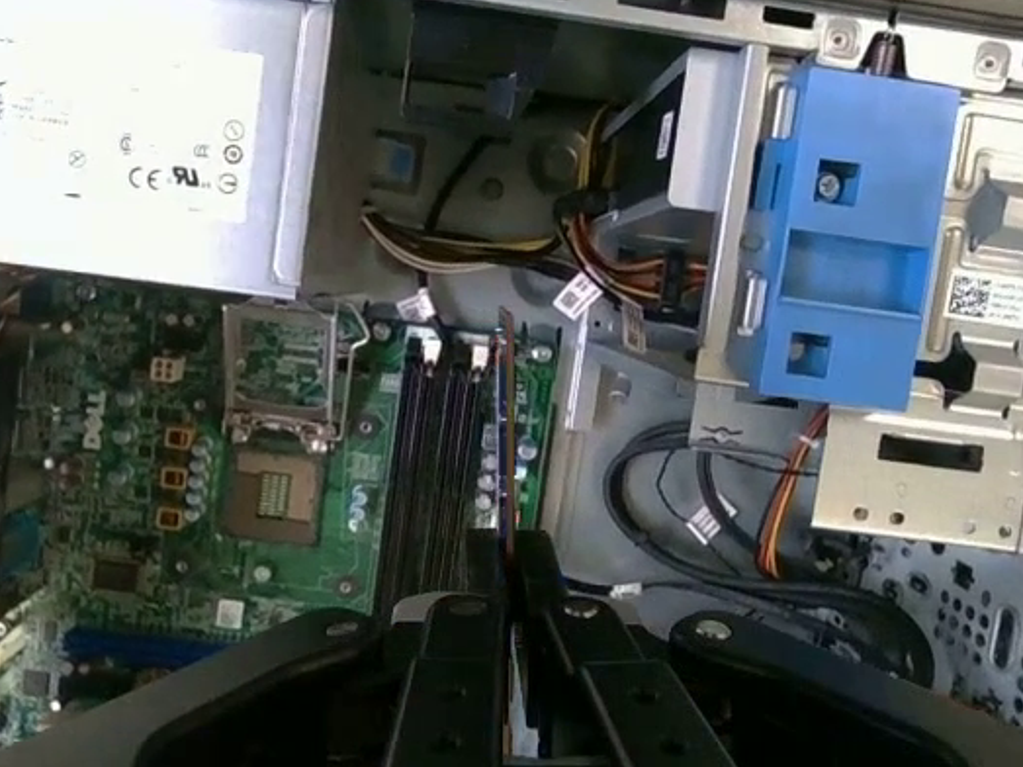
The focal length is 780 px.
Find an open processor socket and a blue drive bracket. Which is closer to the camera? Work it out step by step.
Open processor socket: at (276, 494), depth ≈ 34.9 cm
Blue drive bracket: at (844, 239), depth ≈ 19.5 cm
Depths: 19.5 < 34.9
Closer to the camera: blue drive bracket
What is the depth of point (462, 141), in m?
0.349
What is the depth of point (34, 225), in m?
0.199
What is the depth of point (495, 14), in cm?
19.5
